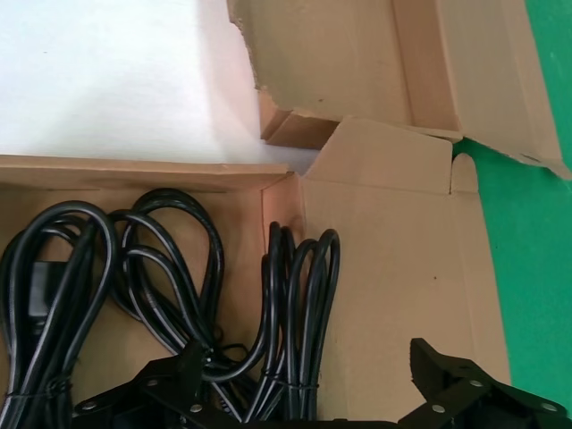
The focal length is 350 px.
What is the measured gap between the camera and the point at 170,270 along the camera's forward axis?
22.0 centimetres

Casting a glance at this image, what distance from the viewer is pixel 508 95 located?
0.413 metres

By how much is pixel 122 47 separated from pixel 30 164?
0.133 m

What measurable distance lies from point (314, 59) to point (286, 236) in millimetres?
193

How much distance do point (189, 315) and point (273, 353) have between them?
59mm

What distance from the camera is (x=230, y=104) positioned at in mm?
291

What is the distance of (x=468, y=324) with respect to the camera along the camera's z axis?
0.308 metres

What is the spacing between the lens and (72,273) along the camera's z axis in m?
0.200

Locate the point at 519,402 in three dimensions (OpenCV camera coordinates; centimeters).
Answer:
(6.7, 5.4, 10.0)

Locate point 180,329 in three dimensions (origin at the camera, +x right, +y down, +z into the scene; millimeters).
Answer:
(-69, 73, 224)

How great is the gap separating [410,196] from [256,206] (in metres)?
0.132

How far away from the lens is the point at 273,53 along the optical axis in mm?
312

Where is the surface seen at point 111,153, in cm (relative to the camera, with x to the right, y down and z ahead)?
(-12.5, -4.5, 24.6)

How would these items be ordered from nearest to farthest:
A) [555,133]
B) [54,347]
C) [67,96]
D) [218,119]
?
[54,347] < [67,96] < [218,119] < [555,133]

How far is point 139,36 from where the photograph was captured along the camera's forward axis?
0.889 feet

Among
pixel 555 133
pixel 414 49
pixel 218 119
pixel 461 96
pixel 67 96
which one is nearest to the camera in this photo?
pixel 67 96

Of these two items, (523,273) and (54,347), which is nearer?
(54,347)

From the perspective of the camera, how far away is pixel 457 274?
313 mm

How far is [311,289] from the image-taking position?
8.04 inches

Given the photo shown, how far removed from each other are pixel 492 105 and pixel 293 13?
0.236 meters

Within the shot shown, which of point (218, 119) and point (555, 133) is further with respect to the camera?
point (555, 133)

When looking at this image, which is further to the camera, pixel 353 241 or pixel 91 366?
pixel 353 241

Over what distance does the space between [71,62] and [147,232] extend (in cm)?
13.5
